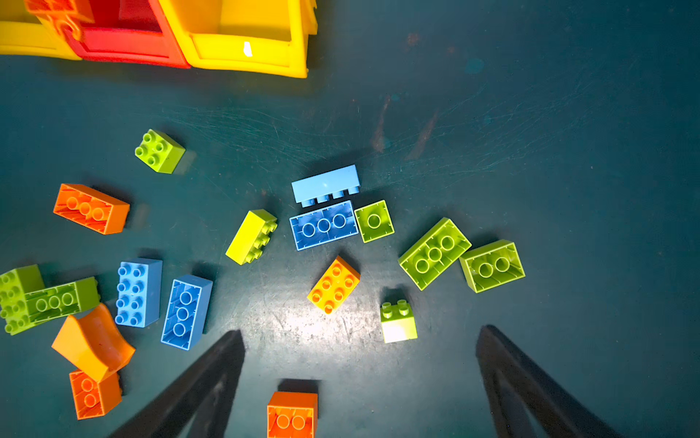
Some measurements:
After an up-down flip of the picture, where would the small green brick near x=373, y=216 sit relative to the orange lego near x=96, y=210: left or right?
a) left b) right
b

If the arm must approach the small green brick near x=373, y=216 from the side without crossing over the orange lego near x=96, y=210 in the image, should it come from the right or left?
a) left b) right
b

